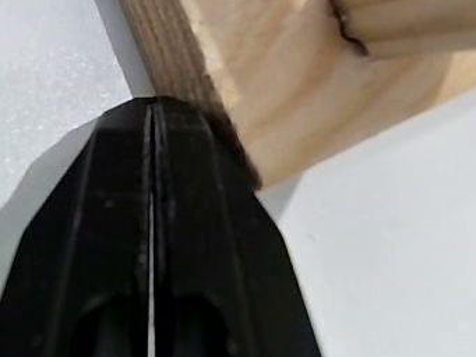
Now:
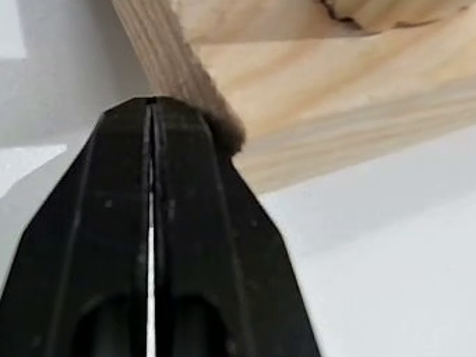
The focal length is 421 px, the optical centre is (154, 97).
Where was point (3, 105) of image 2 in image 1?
out of view
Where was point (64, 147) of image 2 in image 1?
out of view
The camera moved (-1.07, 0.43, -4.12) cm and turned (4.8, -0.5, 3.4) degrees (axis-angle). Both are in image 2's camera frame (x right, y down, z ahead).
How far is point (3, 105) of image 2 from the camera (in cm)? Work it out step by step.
Same point in image 1: out of view, so can't triangulate
Estimated depth ≈ 12.6 cm
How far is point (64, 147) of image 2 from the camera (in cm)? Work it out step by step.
Same point in image 1: out of view, so can't triangulate
Estimated depth ≈ 12.7 cm
